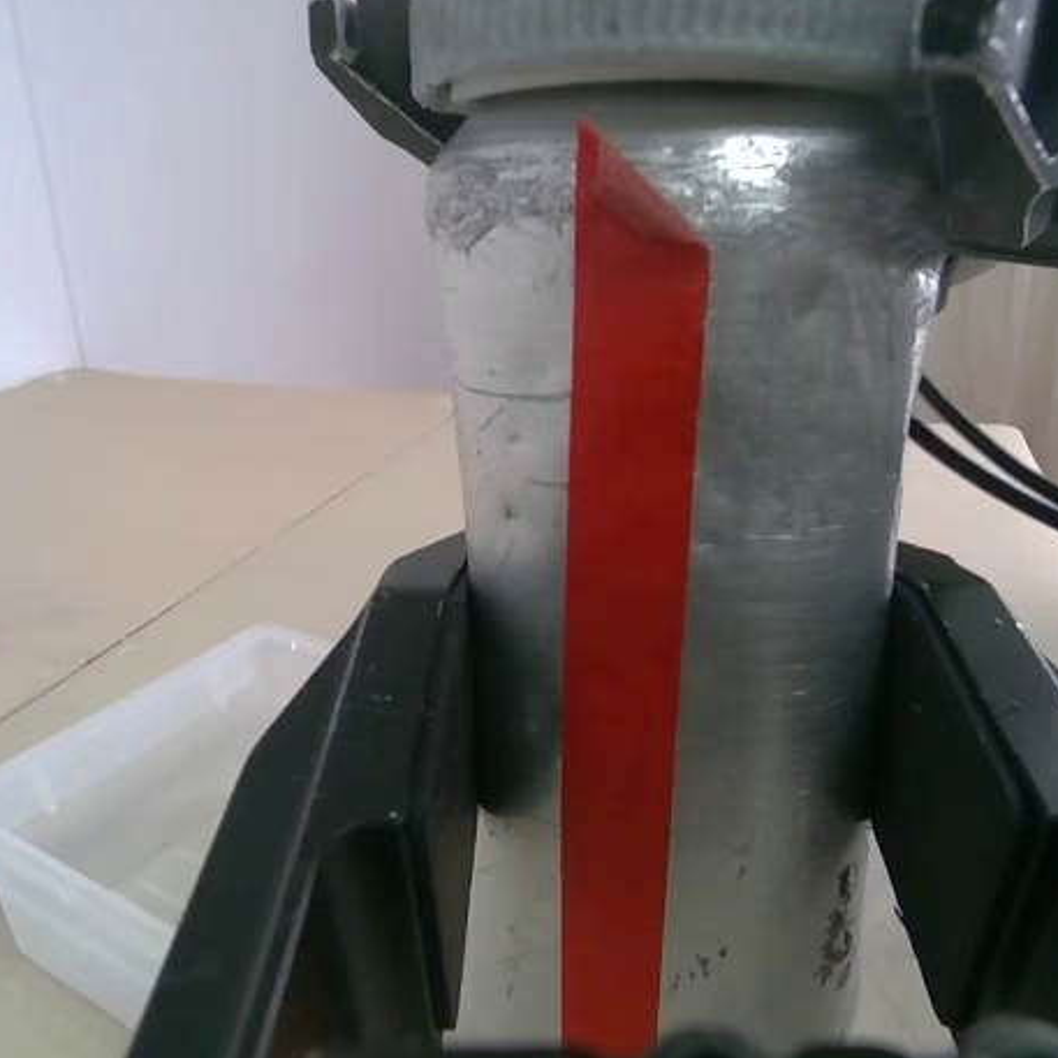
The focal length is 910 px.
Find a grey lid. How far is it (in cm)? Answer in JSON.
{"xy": [501, 21], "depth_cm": 6.2}
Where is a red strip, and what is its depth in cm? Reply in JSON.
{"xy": [640, 255], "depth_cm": 6.2}
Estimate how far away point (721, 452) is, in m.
0.066
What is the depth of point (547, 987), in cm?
8.7
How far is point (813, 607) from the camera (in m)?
0.072
